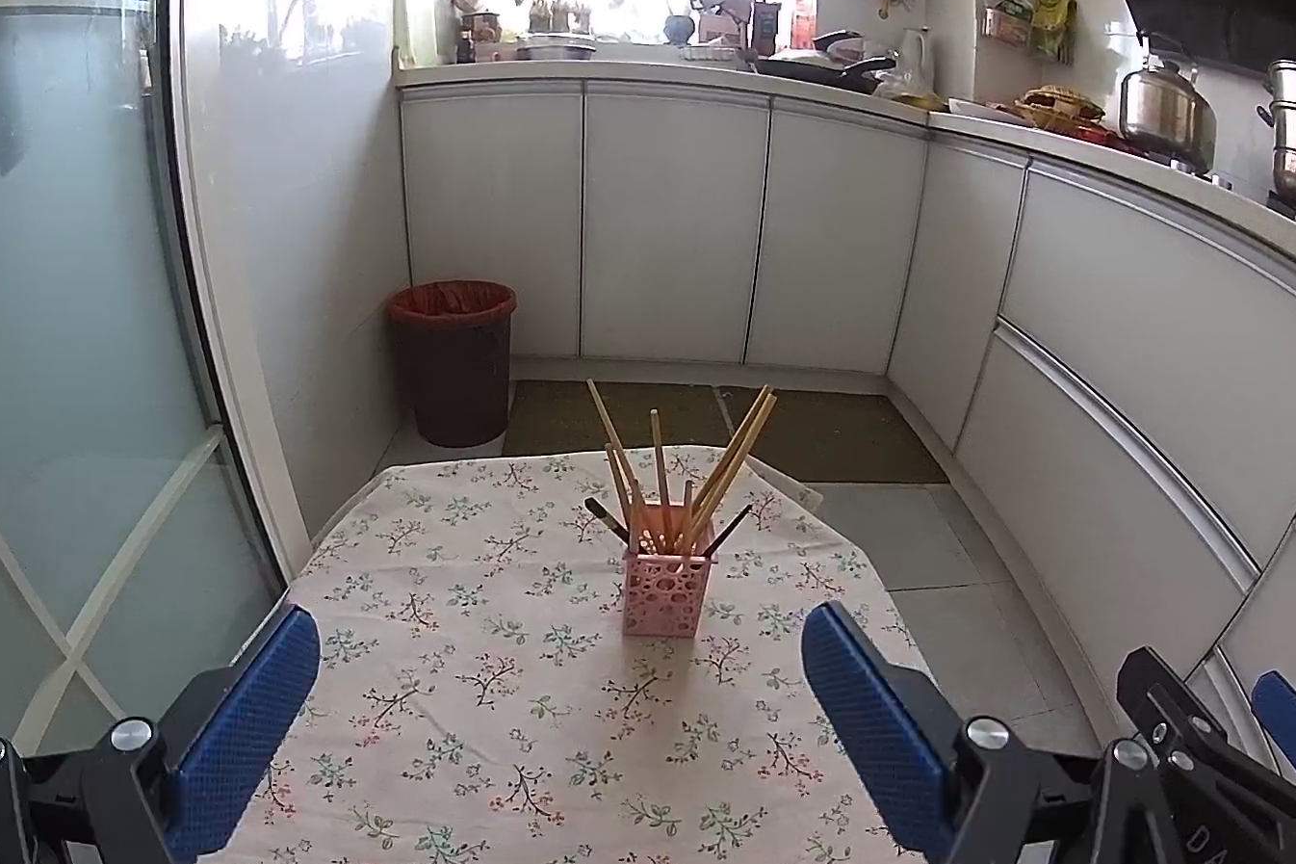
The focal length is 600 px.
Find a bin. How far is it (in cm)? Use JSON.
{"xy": [456, 360], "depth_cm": 113.6}
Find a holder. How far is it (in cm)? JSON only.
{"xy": [663, 593], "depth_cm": 48.9}
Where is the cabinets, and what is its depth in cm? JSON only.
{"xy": [661, 230], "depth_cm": 124.9}
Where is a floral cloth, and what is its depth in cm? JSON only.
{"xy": [469, 779], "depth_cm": 39.4}
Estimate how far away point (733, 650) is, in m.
0.500
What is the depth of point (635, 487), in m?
0.515
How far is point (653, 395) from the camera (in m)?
1.449
